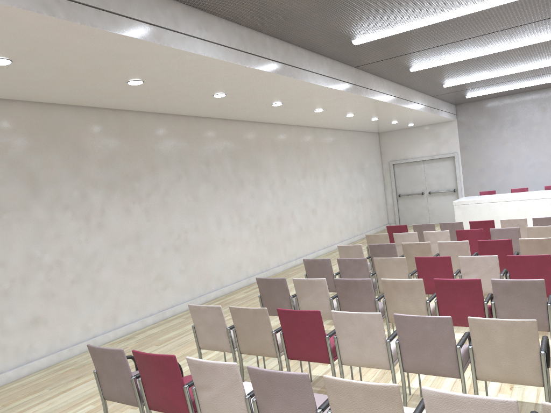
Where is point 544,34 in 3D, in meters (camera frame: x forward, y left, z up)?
(7.98, -4.50, 2.89)

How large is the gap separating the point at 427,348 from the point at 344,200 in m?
11.0

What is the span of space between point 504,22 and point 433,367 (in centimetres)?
561

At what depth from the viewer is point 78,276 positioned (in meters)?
6.78

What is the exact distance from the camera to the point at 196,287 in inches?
347

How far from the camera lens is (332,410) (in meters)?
2.78

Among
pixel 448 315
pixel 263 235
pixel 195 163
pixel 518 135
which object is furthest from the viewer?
pixel 518 135

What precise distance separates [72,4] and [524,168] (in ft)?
48.4

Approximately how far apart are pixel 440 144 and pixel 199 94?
1150cm

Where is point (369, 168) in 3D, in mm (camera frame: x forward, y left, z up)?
(16520, -3251, 1347)

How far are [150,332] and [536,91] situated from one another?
44.5ft

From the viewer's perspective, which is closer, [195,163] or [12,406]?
[12,406]

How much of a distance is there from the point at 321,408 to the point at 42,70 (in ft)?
14.3

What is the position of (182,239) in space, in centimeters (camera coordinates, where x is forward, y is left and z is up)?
(859, 167, -58)

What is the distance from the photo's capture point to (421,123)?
51.7ft

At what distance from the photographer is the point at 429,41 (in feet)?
24.8

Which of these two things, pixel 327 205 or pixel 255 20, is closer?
pixel 255 20

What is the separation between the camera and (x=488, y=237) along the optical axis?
914 cm

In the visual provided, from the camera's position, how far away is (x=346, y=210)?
14.6m

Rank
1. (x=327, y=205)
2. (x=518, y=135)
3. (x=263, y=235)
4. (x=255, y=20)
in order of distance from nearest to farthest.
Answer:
(x=255, y=20)
(x=263, y=235)
(x=327, y=205)
(x=518, y=135)

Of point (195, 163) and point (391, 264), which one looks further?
point (195, 163)

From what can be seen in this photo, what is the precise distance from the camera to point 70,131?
6846 mm

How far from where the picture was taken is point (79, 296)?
677cm
